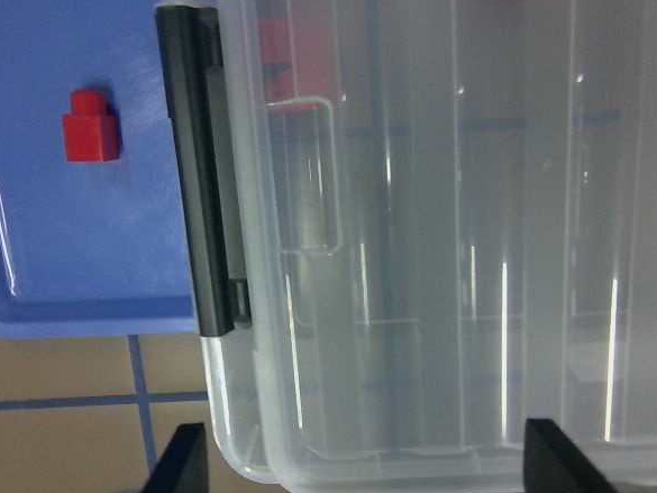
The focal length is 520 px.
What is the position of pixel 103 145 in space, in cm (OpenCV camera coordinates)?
(-18.2, -8.2, 42.0)

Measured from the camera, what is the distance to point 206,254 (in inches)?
11.30

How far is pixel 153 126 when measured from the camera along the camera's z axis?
0.44 metres

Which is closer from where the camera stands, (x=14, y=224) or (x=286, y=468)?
(x=286, y=468)

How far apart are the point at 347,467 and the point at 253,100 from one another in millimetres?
229

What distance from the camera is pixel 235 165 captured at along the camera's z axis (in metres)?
0.28

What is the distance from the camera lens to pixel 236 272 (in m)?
0.30

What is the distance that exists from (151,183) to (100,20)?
13.7cm

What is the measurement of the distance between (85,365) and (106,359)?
2.1 centimetres

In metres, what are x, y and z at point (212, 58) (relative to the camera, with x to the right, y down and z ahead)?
(-0.060, -0.098, 0.271)

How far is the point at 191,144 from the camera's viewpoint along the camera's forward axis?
0.27 metres

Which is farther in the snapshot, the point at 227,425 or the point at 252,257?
the point at 227,425

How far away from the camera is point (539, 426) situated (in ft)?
0.45

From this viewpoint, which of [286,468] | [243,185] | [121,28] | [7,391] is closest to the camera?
[243,185]

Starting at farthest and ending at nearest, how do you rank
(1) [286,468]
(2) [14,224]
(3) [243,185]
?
(2) [14,224] → (1) [286,468] → (3) [243,185]

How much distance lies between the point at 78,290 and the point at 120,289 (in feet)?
0.13

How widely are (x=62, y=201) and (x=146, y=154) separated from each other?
87 mm

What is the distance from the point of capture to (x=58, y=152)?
44.5 cm

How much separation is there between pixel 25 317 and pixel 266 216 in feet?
0.99

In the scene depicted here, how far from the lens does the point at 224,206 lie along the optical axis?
11.36 inches

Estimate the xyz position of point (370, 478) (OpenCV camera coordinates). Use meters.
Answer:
(0.026, 0.145, 0.326)

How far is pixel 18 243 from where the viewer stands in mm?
461

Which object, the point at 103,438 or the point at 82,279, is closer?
the point at 82,279
